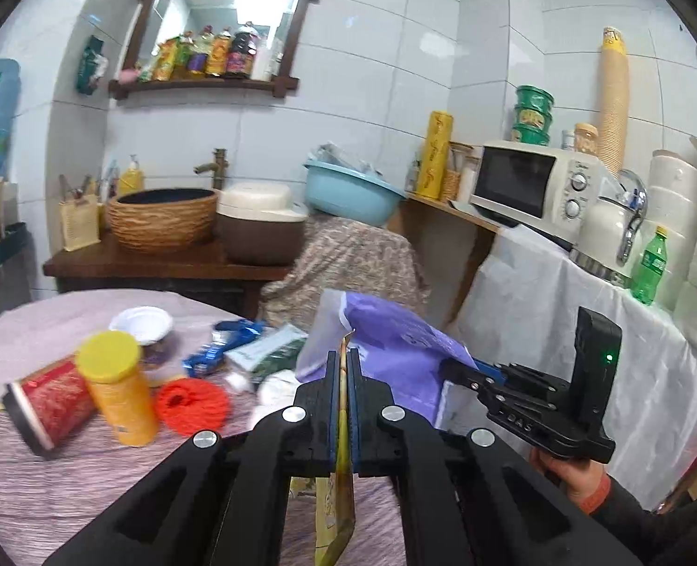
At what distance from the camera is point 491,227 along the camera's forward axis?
28.17 inches

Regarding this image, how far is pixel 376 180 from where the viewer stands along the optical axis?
2.498 ft

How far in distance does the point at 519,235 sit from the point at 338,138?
2.594 ft

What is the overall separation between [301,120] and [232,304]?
747 millimetres

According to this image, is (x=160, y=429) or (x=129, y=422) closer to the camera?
(x=129, y=422)

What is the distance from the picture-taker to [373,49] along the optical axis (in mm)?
915

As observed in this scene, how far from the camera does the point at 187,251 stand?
2.299ft

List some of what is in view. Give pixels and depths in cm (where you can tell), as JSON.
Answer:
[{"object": "tabletop", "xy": [39, 486]}, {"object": "toppled red canister", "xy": [46, 406]}, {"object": "yellow can", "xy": [116, 388], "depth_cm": 17.7}]

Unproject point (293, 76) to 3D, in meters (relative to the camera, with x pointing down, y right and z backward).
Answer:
(-0.807, -0.210, -0.892)

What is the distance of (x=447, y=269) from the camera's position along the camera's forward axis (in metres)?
1.169

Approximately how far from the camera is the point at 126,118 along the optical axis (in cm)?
72.8

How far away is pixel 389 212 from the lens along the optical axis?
88.2 cm

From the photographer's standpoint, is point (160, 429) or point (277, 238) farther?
point (277, 238)

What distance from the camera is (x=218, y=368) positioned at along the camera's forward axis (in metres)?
0.355

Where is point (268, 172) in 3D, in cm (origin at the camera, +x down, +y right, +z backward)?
(-43.4, -31.1, -103.8)

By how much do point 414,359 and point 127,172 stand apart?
114.2cm

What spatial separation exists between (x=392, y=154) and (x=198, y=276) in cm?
93.7
